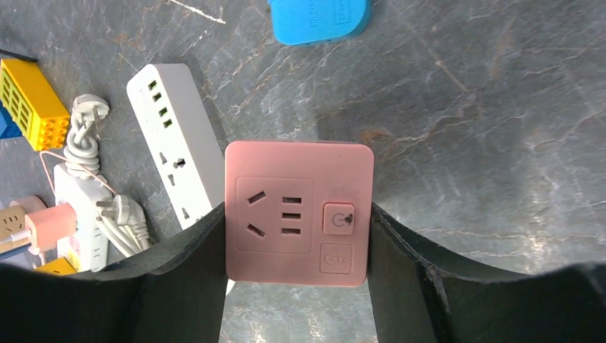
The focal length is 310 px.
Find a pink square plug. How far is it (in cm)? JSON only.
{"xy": [299, 185], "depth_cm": 12.1}
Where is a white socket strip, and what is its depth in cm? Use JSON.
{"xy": [179, 135], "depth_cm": 23.5}
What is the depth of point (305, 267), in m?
0.12
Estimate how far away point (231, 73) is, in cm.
23.1
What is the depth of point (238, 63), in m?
0.23
